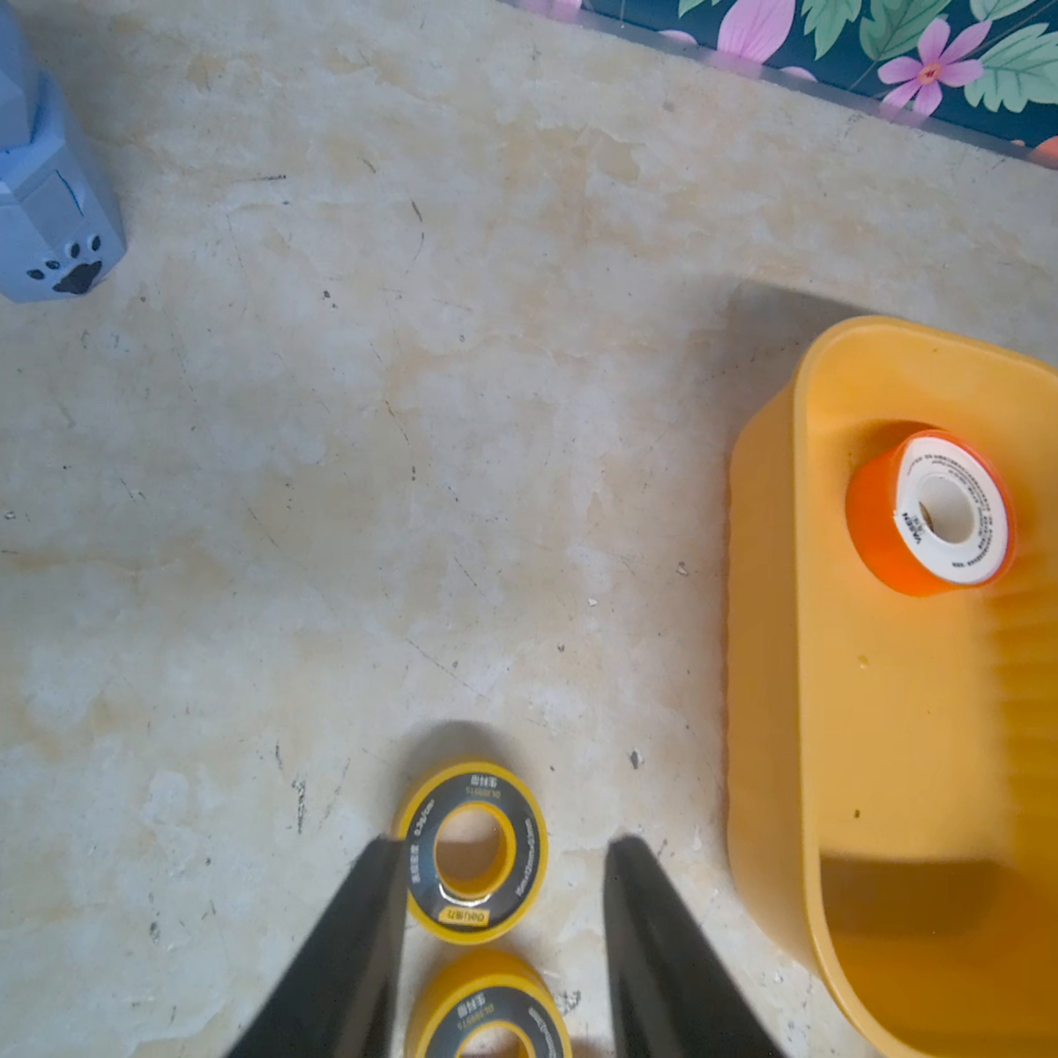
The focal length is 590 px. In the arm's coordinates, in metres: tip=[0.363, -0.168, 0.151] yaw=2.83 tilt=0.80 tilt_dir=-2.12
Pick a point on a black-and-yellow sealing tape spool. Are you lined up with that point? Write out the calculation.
Black-and-yellow sealing tape spool: at (486, 994)
Where the gripper would land if lowered straight down: (437, 793)
Offset right in the image ≈ 0.019 m
Offset up in the image ≈ -0.059 m
Image right, in the arm's axes = (cos(yaw), sin(yaw)) = (cos(2.83), sin(2.83)) = (-0.952, 0.307)
Image up, in the arm's axes = (-sin(yaw), cos(yaw)) = (-0.307, -0.952)
Move = offset right × image right + offset up × image up = 0.019 × (-0.952, 0.307) + (-0.059) × (-0.307, -0.952) = (0.000, 0.062) m
Goal = tip + move = (0.363, -0.168) + (0.000, 0.062) = (0.363, -0.106) m
Distance to move = √(0.000² + 0.062²) = 0.062 m
Lined up (within 0.02 m)? 0.062 ≥ 0.02, so no
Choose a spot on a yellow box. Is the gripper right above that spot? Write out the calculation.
Yellow box: at (968, 857)
Where the gripper would land if lowered straight down: (437, 793)
Offset right in the image ≈ 0.231 m
Offset up in the image ≈ -0.030 m
Image right, in the arm's axes = (cos(yaw), sin(yaw)) = (cos(2.83), sin(2.83)) = (-0.952, 0.307)
Image up, in the arm's axes = (-sin(yaw), cos(yaw)) = (-0.307, -0.952)
Move = offset right × image right + offset up × image up = 0.231 × (-0.952, 0.307) + (-0.030) × (-0.307, -0.952) = (-0.211, 0.099) m
Goal = tip + move = (0.363, -0.168) + (-0.211, 0.099) = (0.152, -0.069) m
Distance to move = √((-0.211)² + 0.099²) = 0.233 m
Lined up (within 0.02 m)? 0.233 ≥ 0.02, so no
